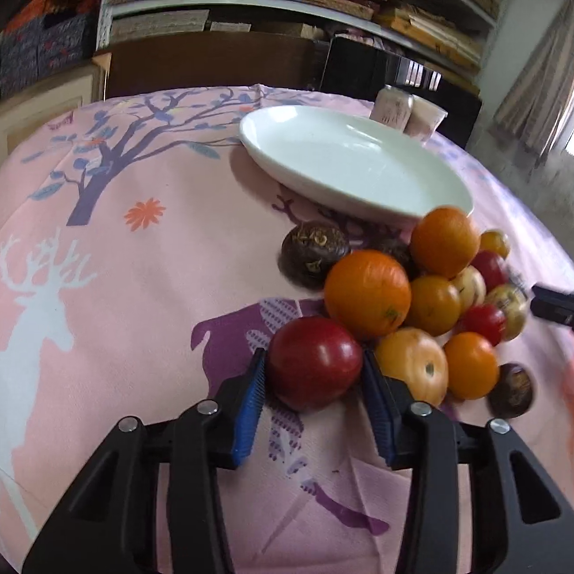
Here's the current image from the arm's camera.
To help someone find the red apple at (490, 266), should I tell them to look left of the red round fruit at (314, 357) in the image? no
Which way, rightward or leftward in the camera's view, must the red apple be slid to knock into the red round fruit at (314, 357)? leftward
If the photo is trimmed a little at a time from the bottom, which of the red round fruit at (314, 357) or the red apple gets cut off first? the red round fruit
Of the red apple and the red round fruit at (314, 357), is the red apple the one that isn't nearer the camera? yes
